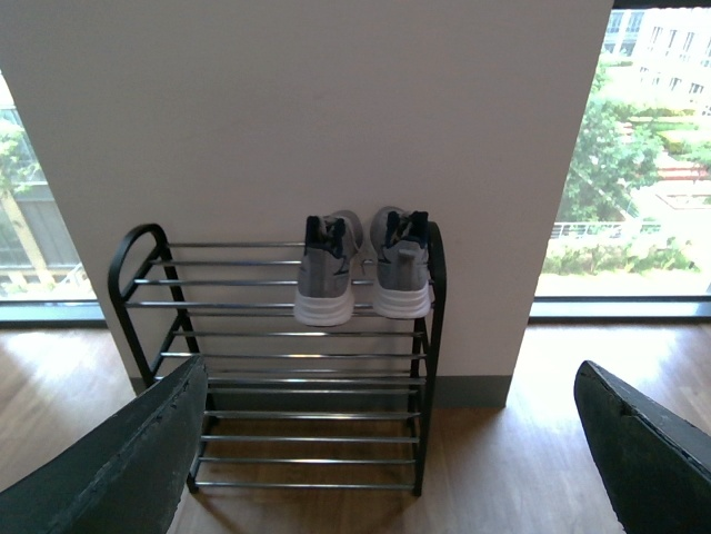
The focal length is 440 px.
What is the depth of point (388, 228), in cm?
54.2
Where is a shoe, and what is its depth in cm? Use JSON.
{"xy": [324, 300], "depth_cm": 53.0}
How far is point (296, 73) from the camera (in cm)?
55.3
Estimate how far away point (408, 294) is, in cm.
52.3
